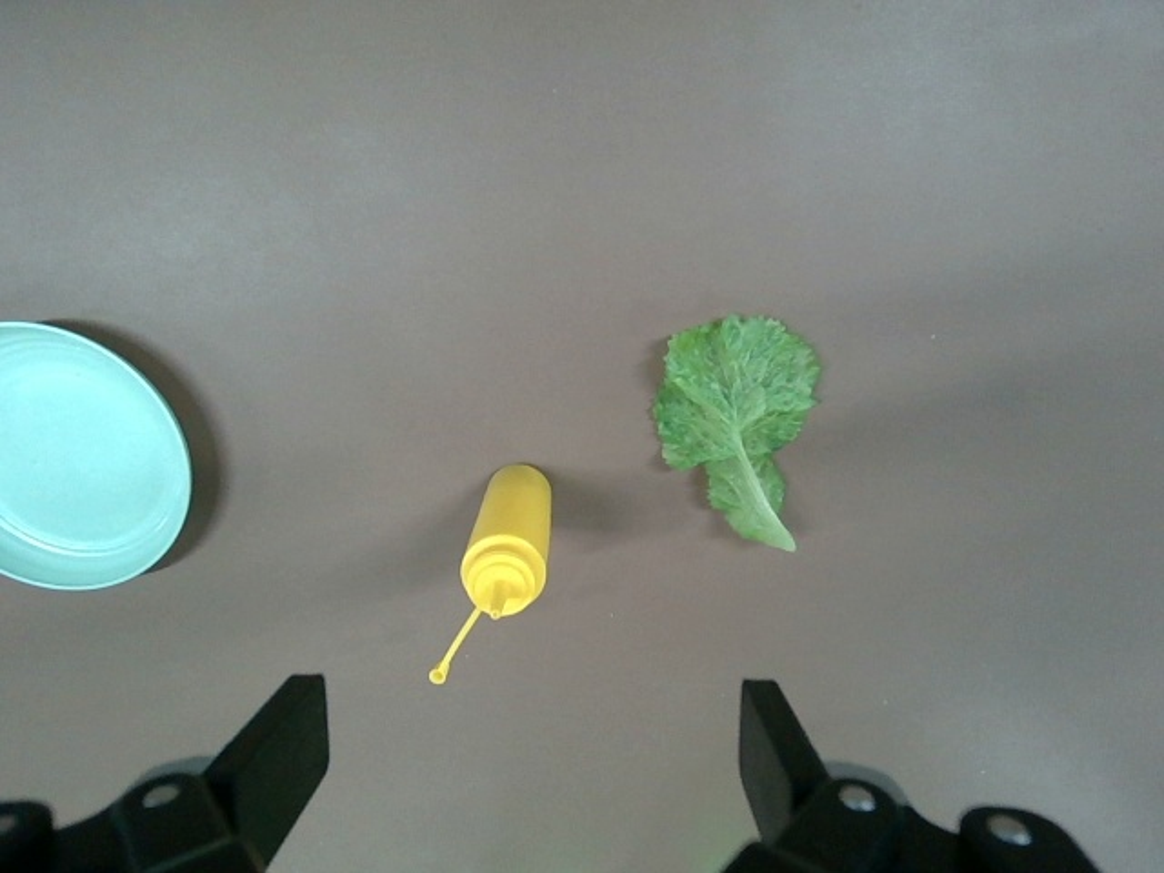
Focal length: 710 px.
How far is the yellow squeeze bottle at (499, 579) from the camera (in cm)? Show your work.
Physical span ≈ 4.5 cm
Opposite edges: (461, 568), (540, 591)
Span in the image = sqrt((540 - 461)^2 + (591 - 568)^2) = 82 px
Distance = focal length * physical span / span in the image = 710 * 4.5 / 82 = 39.0 cm
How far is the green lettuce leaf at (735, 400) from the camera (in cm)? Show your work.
Physical span ≈ 13.7 cm
Opposite edges: (719, 510), (747, 320)
Span in the image = sqrt((747 - 719)^2 + (510 - 320)^2) = 192 px
Distance = focal length * physical span / span in the image = 710 * 13.7 / 192 = 50.7 cm
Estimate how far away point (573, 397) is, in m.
0.507
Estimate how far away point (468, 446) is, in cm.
51.6
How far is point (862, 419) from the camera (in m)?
0.513
